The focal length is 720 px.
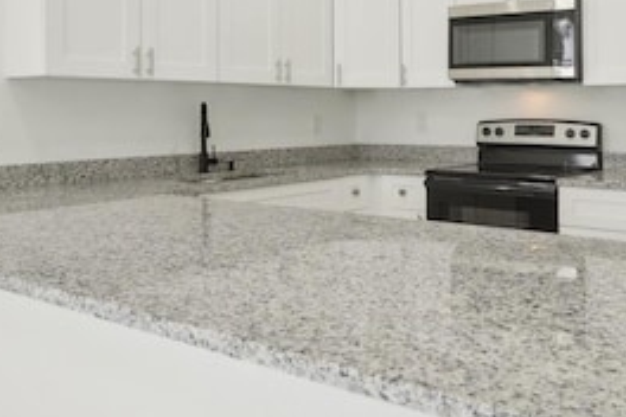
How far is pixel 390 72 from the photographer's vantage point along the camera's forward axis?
4.05m

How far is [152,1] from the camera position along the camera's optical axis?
10.4 ft

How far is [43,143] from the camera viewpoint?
3.21 metres

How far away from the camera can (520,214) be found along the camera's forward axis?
3245mm

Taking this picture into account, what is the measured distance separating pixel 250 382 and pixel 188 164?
102 inches

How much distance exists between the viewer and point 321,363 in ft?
2.80

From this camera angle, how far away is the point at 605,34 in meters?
3.22

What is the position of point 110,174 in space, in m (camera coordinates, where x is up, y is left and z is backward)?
(0.17, 0.88, -3.44)

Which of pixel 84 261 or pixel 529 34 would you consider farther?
pixel 529 34

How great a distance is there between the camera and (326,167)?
4344mm

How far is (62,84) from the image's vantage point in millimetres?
3248

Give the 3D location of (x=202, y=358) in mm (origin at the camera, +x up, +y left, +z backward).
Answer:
(-262, 186, -1398)

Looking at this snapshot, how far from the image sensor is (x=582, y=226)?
3081 mm

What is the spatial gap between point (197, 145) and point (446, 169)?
1.28 metres

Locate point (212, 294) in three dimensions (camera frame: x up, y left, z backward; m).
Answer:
(-0.12, 0.14, -1.15)

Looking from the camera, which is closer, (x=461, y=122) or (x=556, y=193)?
(x=556, y=193)

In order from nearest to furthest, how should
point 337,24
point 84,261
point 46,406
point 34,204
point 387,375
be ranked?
point 387,375
point 84,261
point 46,406
point 34,204
point 337,24

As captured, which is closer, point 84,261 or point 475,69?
point 84,261

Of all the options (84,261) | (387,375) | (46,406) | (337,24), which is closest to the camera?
(387,375)

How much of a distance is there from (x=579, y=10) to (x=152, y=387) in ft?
8.82

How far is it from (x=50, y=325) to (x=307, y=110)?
285cm

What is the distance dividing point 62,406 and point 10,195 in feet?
4.39

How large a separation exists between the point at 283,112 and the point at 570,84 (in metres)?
1.68
